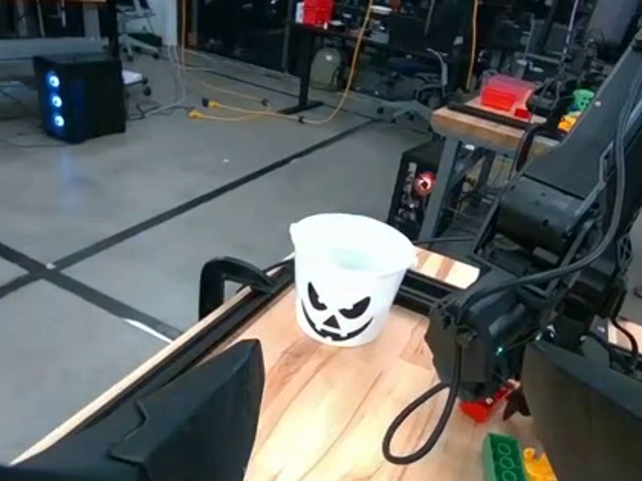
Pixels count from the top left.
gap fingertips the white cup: 0.438 m
